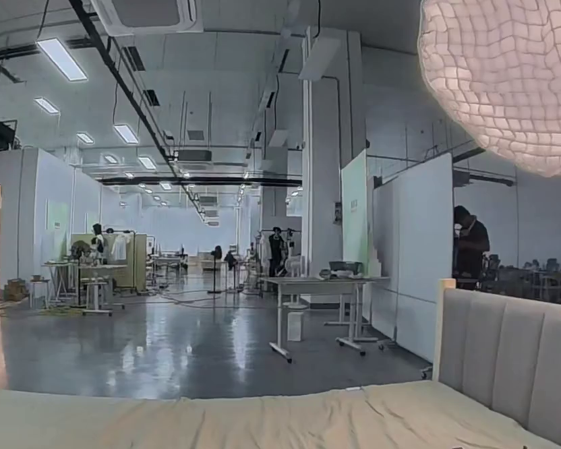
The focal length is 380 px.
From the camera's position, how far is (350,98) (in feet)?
21.819

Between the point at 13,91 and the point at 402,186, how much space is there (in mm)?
7129

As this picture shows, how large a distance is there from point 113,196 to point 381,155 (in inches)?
208.46

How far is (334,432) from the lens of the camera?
90.6cm

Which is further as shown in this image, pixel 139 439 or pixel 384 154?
pixel 384 154

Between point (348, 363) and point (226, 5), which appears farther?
point (226, 5)

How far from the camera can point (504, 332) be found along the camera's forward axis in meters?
0.982

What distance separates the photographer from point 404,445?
82.1 cm

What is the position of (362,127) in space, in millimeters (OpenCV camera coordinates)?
(1449, -1732, 6635)

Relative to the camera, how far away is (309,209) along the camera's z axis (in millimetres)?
6399

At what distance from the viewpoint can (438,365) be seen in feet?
4.243

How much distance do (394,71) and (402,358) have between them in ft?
19.058

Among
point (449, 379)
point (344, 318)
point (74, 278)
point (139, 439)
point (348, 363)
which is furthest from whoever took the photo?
point (74, 278)

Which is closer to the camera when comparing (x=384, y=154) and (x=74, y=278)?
(x=74, y=278)

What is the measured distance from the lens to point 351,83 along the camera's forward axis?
6.683 metres

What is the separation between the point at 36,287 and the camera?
572.8 cm

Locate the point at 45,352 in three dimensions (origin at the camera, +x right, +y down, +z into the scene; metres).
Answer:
(-2.298, 1.200, 3.131)

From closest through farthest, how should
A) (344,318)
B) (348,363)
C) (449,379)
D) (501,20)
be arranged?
(501,20)
(449,379)
(348,363)
(344,318)

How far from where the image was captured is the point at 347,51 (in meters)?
6.684

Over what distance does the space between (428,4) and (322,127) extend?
550.8cm

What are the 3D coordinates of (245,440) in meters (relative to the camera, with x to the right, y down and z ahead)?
(-0.083, 0.539, 0.853)

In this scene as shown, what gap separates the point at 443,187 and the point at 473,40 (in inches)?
80.10

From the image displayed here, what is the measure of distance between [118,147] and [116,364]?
5.446 metres
